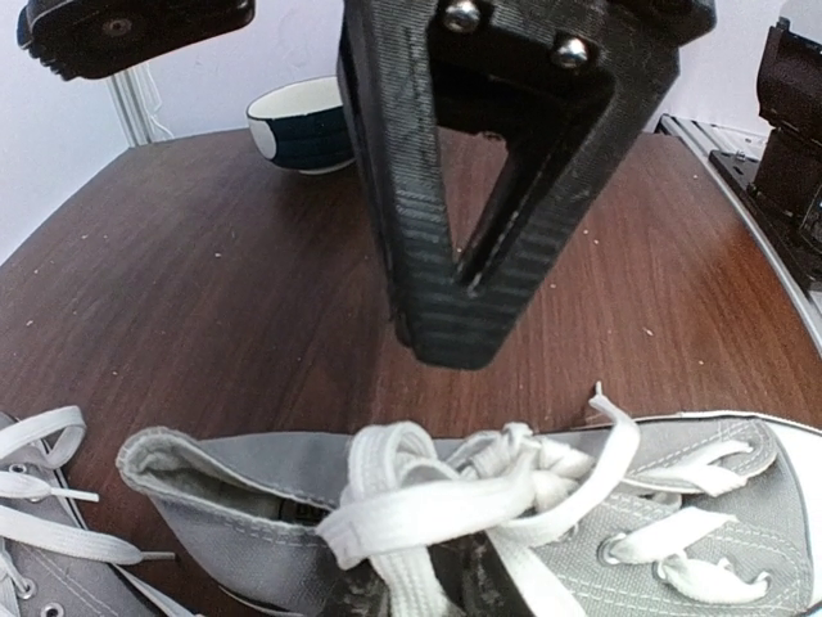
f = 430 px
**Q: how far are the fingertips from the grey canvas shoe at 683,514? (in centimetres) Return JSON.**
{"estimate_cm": 6.8}

